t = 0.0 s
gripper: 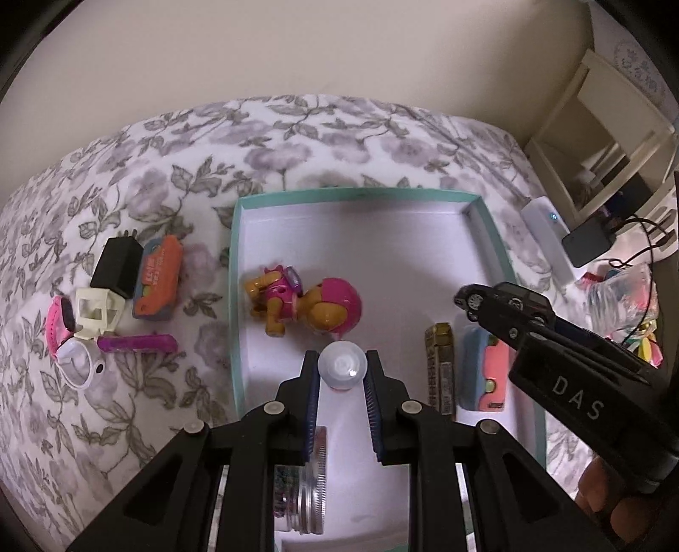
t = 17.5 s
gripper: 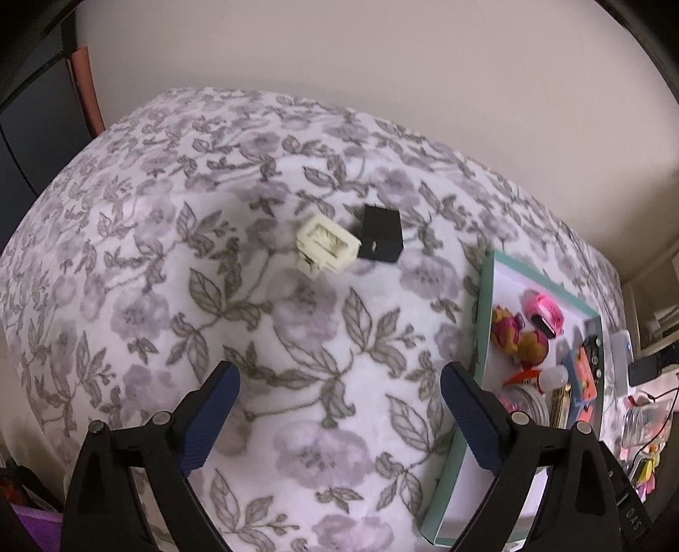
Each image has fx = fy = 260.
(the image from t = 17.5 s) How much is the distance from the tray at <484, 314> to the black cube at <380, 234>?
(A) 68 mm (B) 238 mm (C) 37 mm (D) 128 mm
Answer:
D
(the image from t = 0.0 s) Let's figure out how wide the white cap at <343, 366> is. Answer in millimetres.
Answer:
19 mm
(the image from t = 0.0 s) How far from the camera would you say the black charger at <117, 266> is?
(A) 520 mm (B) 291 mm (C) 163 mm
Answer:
C
